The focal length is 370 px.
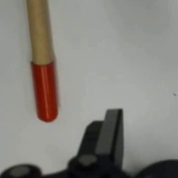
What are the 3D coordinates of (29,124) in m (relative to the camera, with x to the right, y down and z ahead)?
(-0.046, 0.028, 0.311)

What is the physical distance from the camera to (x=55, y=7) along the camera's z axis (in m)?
0.268

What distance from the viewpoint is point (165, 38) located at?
27.6 cm

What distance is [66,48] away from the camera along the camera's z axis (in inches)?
11.06

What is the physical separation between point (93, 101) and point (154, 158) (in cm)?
7.9

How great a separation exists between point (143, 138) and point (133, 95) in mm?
43

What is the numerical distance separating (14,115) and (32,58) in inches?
2.02

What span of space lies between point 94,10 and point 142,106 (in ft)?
0.288

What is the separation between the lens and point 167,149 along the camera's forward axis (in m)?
0.322

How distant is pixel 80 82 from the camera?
294mm

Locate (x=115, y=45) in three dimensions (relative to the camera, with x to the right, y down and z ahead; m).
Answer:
(0.020, -0.033, 0.279)

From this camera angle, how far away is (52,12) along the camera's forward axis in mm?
269

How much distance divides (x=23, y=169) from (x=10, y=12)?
0.590 feet

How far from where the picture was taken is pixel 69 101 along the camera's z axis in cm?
30.1

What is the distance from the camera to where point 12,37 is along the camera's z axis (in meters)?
0.278

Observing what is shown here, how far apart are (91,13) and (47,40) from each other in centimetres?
3.6

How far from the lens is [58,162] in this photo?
32.8 cm

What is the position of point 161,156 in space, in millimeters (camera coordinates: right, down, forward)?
(64, 60, 325)
